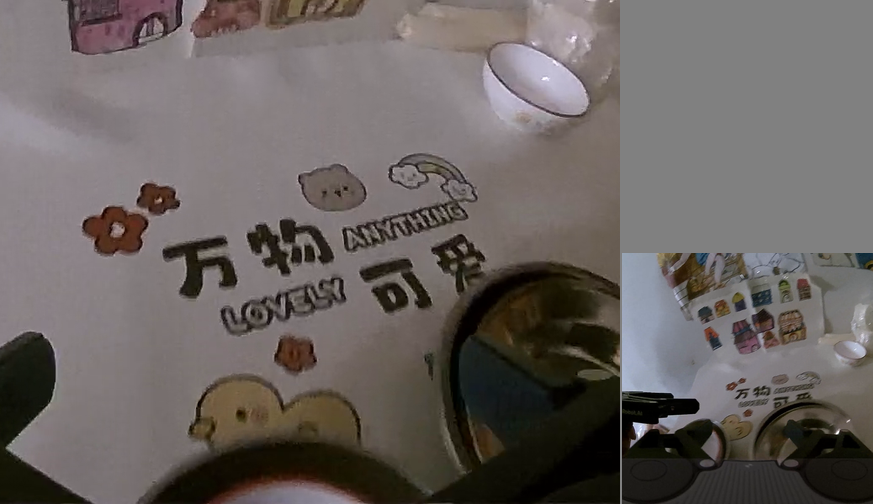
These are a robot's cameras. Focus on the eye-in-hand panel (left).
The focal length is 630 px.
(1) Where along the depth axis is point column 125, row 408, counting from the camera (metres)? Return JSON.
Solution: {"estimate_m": 0.247}
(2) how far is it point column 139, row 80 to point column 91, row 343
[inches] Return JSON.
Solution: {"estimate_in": 7.2}
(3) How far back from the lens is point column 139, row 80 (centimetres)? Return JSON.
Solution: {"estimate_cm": 37.2}
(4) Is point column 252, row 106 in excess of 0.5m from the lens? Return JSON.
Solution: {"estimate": false}
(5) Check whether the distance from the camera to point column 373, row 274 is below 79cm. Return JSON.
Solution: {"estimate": true}
